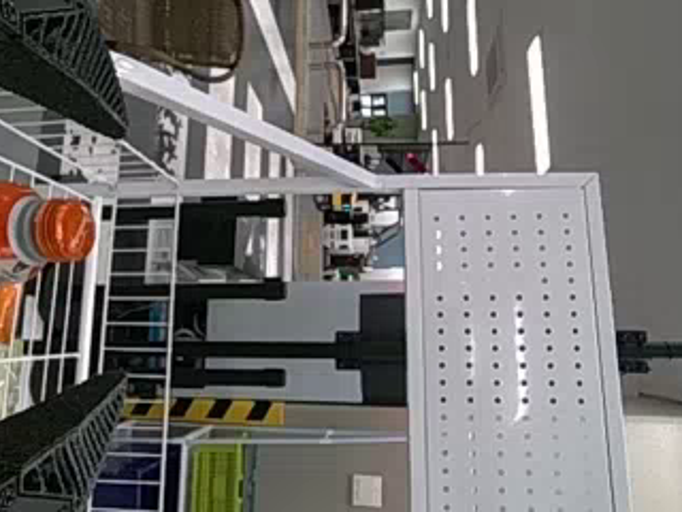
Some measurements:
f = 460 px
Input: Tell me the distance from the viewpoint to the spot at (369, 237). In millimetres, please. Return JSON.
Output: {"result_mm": 8429}
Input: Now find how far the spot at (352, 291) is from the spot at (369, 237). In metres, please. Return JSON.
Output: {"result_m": 6.358}
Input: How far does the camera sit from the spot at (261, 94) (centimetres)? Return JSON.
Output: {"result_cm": 491.4}
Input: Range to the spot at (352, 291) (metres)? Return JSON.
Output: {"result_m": 2.106}
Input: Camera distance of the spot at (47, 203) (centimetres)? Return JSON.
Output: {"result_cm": 25.8}
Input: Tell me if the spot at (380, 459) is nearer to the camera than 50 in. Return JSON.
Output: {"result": false}
